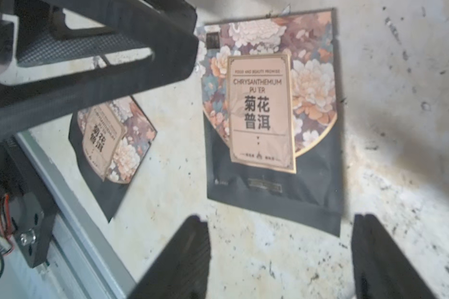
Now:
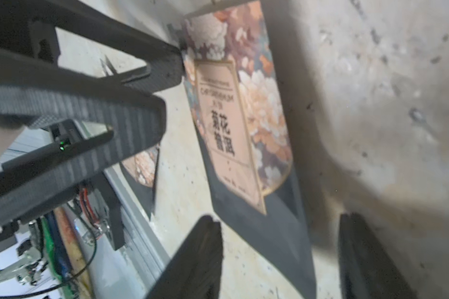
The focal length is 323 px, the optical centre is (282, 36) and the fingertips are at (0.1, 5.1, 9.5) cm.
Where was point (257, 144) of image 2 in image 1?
[299, 115]
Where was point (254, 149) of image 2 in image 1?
[294, 119]
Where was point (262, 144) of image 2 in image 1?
[305, 114]
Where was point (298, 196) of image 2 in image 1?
[331, 150]
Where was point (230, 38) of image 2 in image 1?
[288, 37]
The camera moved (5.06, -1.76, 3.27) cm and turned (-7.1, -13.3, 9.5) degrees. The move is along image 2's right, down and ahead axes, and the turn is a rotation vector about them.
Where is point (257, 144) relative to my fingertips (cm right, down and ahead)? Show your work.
Match in image 1: (299, 115)
Lens distortion: small
Corrected for the turn = (299, 115) rotated by (7.1, 13.3, -9.5) degrees = (385, 66)
Shift in x = 385 - 257 = 128 px
Pixels from centre = 385 - 282 = 103 px
Depth = (focal length * move right - pixels from centre * move ahead) / shift = (323 * 5.06 - 103 * 3.27) / 128 = (1634.38 - 336.81) / 128 = 1297.57 / 128 = 10.1 cm
Right of the camera ~ -0.8 cm
Down from the camera ~ 3.1 cm
From the fingertips = (right, down, depth) - fingertips = (-0.8, 3.1, 10.1) - (0.1, 5.1, 9.5) = (-0.9, -2.0, 0.6) cm
Would closing now pinch that exact spot? maybe
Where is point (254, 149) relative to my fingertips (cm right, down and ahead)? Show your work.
Match in image 1: (294, 119)
Lens distortion: small
Corrected for the turn = (294, 119) rotated by (7.1, 13.3, -9.5) degrees = (380, 70)
Shift in x = 380 - 254 = 126 px
Pixels from centre = 380 - 282 = 98 px
Depth = (focal length * move right - pixels from centre * move ahead) / shift = (323 * 5.06 - 98 * 3.27) / 126 = (1634.38 - 320.46) / 126 = 1313.92 / 126 = 10.4 cm
Right of the camera ~ -0.9 cm
Down from the camera ~ 3.4 cm
From the fingertips = (right, down, depth) - fingertips = (-0.9, 3.4, 10.4) - (0.1, 5.1, 9.5) = (-1.0, -1.7, 0.9) cm
Would closing now pinch that exact spot? no
